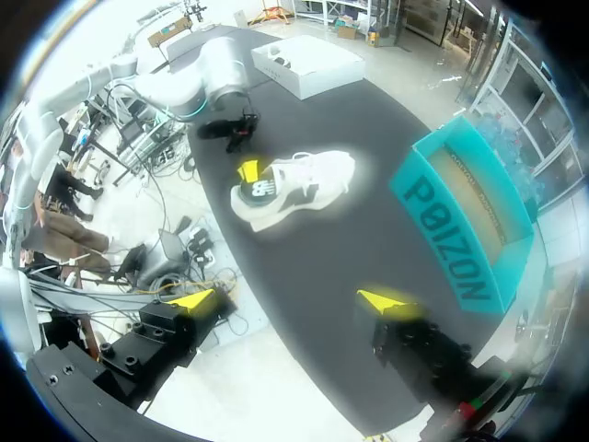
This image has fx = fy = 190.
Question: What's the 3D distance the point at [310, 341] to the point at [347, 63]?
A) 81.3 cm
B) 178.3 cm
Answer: A

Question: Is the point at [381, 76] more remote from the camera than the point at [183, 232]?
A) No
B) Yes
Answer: A

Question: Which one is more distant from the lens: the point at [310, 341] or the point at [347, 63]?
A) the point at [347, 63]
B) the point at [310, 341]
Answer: A

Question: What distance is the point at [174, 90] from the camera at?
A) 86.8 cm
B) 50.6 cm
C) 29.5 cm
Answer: C

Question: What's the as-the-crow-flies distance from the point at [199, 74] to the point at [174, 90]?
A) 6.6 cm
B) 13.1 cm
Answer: A

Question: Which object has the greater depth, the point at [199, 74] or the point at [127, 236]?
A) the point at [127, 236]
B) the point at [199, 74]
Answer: A

